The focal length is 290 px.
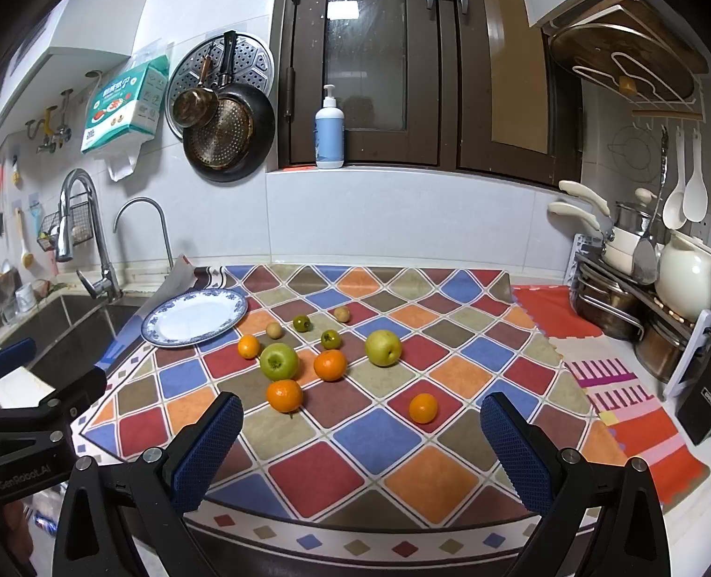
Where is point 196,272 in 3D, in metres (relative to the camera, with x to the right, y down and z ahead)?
(-0.387, -0.045, 0.626)

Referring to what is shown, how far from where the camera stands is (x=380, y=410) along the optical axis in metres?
0.302

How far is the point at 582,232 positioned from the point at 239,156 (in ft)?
2.614

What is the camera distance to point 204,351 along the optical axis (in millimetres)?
395

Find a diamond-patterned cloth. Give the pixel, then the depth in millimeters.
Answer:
(381, 439), 264 millimeters

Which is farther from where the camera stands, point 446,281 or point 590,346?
point 446,281

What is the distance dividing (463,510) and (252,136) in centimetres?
65.0

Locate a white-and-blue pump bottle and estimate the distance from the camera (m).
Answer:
(330, 131), 0.520 m

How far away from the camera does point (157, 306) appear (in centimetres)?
49.9

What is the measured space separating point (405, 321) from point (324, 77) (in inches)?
22.13

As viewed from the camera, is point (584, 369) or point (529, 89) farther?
point (529, 89)

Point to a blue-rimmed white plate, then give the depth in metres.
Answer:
[194,317], 0.485 metres

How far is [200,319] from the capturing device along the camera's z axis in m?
0.481

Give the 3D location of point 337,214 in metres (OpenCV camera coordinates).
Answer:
(-0.038, -0.153, 0.587)

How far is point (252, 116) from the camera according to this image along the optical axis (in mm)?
466

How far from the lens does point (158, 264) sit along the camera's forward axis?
65.8 cm

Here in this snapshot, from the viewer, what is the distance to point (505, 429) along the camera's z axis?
80mm

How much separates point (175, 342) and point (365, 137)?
552 millimetres

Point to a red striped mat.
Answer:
[629,407]

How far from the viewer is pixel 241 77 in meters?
0.461

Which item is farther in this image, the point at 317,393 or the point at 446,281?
the point at 446,281
